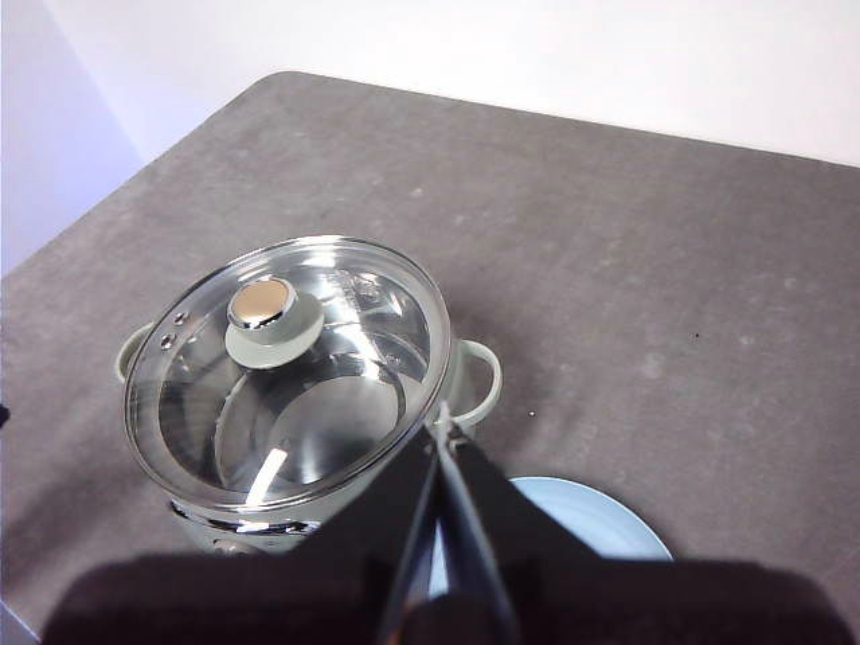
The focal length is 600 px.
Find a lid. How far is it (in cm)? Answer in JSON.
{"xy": [229, 429], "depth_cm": 50.9}
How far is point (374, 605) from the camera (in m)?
0.06
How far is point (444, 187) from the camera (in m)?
0.75
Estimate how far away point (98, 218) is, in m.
0.82
